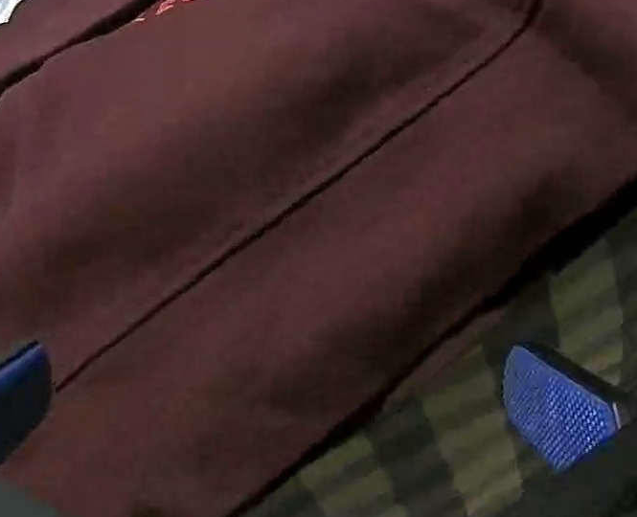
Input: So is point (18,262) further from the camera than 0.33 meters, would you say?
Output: nope
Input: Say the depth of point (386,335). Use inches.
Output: 7.9 inches
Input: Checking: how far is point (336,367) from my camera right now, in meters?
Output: 0.199 meters
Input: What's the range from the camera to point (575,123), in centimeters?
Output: 20.0 centimeters
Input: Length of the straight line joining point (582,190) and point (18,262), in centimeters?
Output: 16.9 centimeters
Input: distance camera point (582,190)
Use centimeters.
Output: 20.1 centimeters
